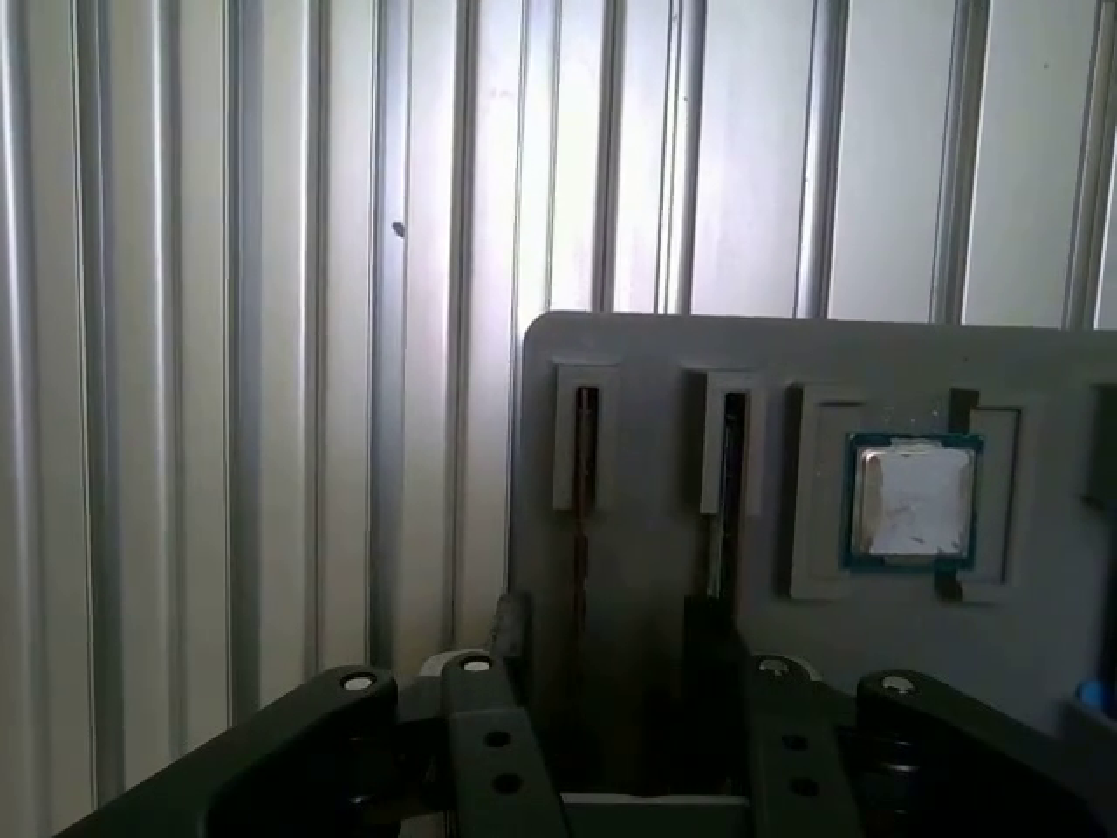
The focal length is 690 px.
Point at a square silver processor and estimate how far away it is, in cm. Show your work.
Position in the image: (913, 484)
Endpoints: (909, 561), (917, 439)
Apparent span = sqrt((917 - 909)**2 + (561 - 439)**2) = 122 px
Real span ~ 3.3 cm
Depth = focal length * real span / apparent span = 690 * 3.3 / 122 = 18.7 cm
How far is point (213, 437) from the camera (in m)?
0.193
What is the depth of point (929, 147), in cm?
19.1
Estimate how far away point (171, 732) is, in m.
0.201
